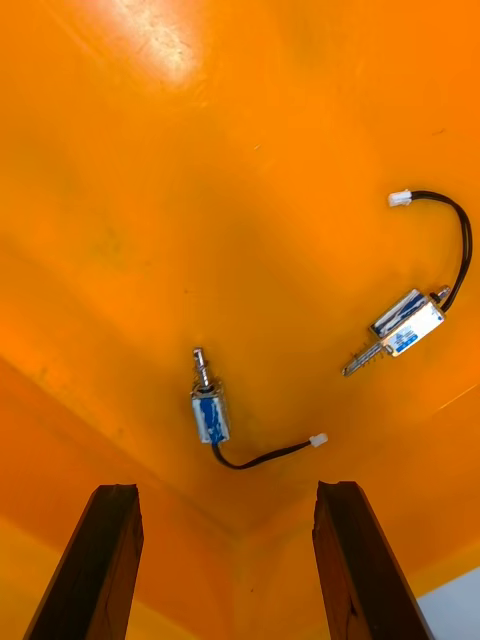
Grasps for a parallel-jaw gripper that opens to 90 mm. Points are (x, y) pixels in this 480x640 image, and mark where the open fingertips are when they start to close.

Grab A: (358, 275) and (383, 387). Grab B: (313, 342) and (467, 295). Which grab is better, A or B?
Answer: A

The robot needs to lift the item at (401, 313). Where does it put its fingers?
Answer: [[375, 287], [398, 359]]

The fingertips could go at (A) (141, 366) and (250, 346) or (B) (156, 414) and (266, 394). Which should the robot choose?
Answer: B

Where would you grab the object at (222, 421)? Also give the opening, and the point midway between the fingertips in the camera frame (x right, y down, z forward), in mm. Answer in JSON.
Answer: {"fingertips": [[172, 401], [245, 389]], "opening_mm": 38, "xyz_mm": [-11, 44, 203]}

